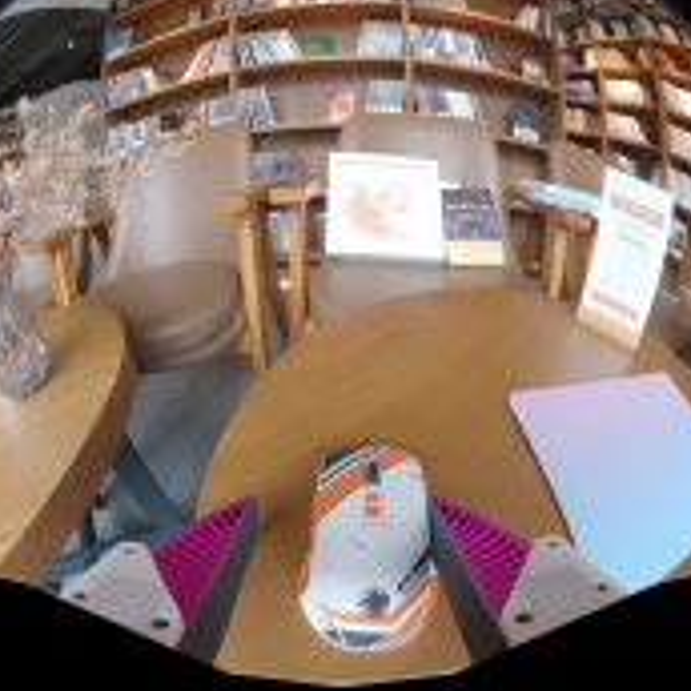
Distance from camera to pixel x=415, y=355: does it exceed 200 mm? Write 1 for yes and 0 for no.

1

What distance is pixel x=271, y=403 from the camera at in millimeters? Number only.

278

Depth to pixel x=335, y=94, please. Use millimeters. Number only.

1542

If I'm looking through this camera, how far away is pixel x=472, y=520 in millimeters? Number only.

122

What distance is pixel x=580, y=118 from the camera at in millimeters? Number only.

2134

